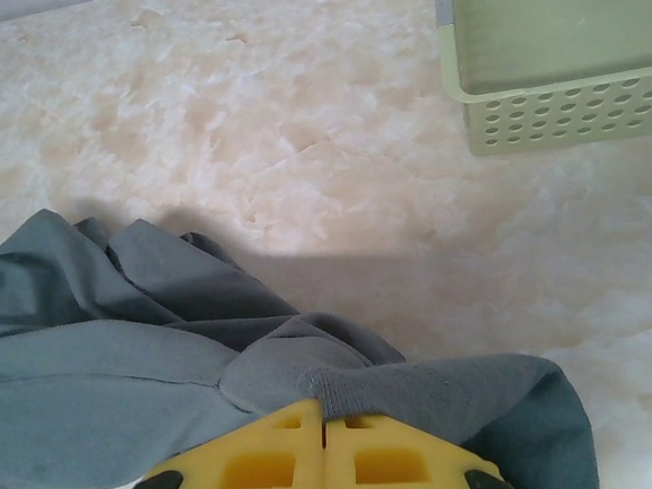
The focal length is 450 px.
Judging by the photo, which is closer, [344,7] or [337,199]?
[337,199]

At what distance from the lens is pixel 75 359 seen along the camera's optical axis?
292mm

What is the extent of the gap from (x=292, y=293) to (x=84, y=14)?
1.700 ft

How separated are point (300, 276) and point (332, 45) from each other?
9.16 inches

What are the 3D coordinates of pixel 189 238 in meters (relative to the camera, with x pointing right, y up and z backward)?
(-0.118, 0.005, -0.382)

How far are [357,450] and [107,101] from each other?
1.803 feet

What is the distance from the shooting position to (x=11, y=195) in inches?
19.96

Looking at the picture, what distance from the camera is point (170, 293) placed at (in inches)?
14.05

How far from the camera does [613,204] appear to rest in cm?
30.3

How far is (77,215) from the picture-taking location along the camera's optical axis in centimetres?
46.1

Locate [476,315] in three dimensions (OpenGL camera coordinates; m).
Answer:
(0.103, -0.049, -0.304)

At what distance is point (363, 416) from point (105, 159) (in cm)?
48.3

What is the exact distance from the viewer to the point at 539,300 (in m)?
0.295

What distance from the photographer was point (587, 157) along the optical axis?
319 millimetres

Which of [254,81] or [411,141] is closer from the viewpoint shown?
[411,141]

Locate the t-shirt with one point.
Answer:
(128, 365)

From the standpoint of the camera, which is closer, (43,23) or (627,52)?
(627,52)

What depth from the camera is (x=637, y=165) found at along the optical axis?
0.306m
